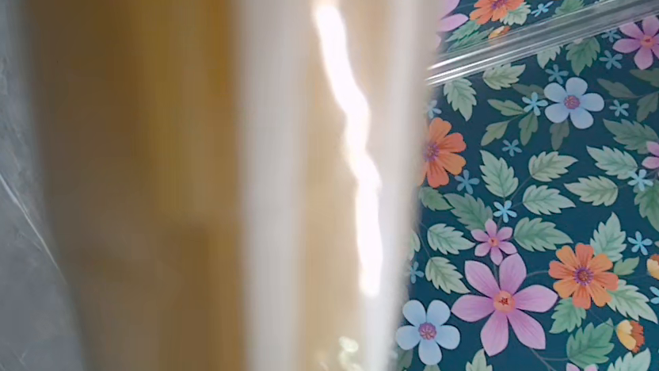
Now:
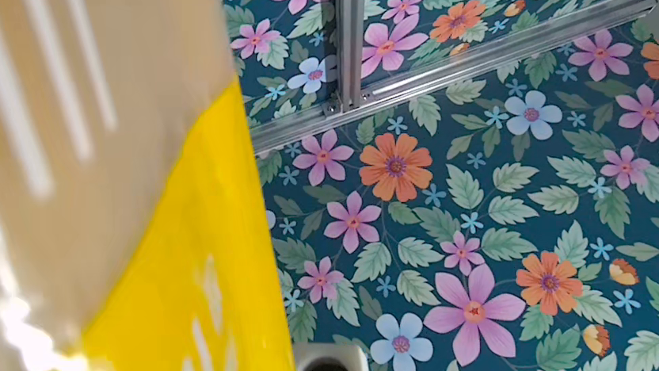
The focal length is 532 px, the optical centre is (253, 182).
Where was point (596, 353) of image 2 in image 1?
[628, 349]
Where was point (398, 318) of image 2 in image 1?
[425, 304]
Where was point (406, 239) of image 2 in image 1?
[436, 225]
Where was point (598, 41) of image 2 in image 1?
[645, 28]
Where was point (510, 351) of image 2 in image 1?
[539, 343]
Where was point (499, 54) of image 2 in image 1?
[540, 38]
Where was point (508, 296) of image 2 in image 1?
[540, 288]
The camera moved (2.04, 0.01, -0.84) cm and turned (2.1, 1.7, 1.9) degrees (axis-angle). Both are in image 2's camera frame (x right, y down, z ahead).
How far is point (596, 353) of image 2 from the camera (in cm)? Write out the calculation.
Same point in image 1: (628, 349)
Lens distortion: small, but non-square pixels can throw off triangulation
Depth by eye: about 74.0 cm
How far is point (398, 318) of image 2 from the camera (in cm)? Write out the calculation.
Same point in image 1: (425, 304)
Lens distortion: small, but non-square pixels can throw off triangulation
Depth by eye: about 80.3 cm
